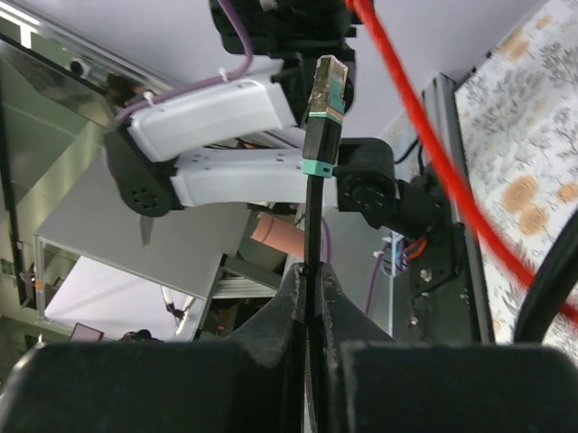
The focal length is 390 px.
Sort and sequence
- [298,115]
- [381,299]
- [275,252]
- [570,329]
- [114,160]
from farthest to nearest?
[275,252], [381,299], [114,160], [298,115], [570,329]

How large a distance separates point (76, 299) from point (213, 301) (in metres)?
1.288

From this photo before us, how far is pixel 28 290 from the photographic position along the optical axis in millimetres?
4665

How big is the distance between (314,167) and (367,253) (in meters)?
0.512

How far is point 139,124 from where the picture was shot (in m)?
0.424

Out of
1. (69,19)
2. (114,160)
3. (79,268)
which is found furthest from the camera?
(79,268)

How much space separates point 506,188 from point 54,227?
2247mm

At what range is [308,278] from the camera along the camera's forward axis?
121 mm

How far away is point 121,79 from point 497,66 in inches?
26.41

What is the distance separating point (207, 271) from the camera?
2364 mm

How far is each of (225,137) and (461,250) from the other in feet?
0.930

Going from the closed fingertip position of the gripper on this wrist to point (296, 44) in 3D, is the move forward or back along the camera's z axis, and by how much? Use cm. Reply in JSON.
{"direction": "forward", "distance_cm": 19.4}

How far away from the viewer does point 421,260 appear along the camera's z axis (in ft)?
1.539

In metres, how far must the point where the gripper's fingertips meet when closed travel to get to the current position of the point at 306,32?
0.258

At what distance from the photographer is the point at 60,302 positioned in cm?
306.2

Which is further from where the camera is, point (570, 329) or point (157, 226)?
point (157, 226)

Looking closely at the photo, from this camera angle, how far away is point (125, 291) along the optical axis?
10.576 ft

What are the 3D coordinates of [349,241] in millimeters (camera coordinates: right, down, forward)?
(111, 45, 710)

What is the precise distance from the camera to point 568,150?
1.120ft

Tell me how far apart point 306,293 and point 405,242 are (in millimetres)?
449

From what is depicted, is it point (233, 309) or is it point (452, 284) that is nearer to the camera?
point (452, 284)

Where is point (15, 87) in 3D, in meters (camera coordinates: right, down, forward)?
(-1.959, -0.925, 2.923)

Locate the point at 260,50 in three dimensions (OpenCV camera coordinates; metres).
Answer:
(-0.025, -0.149, 0.355)

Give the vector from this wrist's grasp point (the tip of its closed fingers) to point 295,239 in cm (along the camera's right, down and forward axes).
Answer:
(0.7, 3.2, 72.7)

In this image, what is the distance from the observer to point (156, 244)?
2.286 m

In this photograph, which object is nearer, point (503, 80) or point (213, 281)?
point (503, 80)

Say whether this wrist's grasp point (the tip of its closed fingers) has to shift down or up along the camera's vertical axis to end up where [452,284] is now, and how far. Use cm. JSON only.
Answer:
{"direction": "down", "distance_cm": 5.3}
